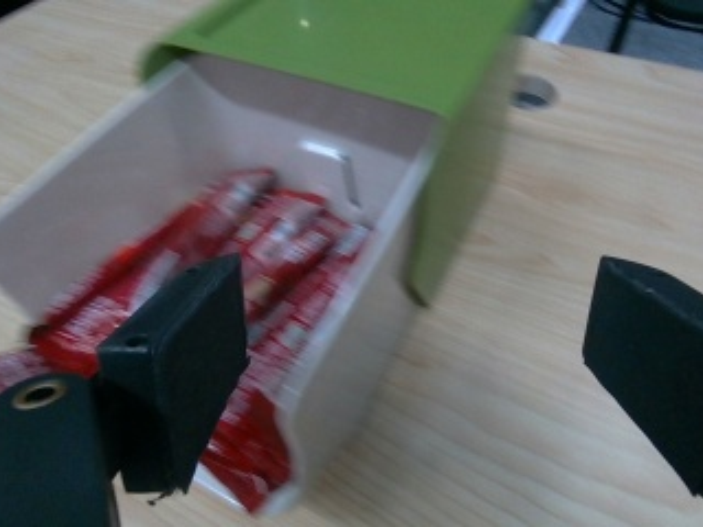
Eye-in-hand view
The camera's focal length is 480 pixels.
How far back from the lens is the point at x=356, y=80?
a: 9.5cm b: 18.2cm c: 34.6cm
b
Could you estimate how far the point at x=466, y=484 is from the camera?
a: 86.8cm b: 176.3cm c: 21.1cm d: 42.8cm
c
please estimate depth for the point at x=458, y=102
a: 17.1cm b: 8.0cm
a
closer to camera: the point at x=607, y=359 or the point at x=262, y=211?
a: the point at x=607, y=359 b: the point at x=262, y=211
a
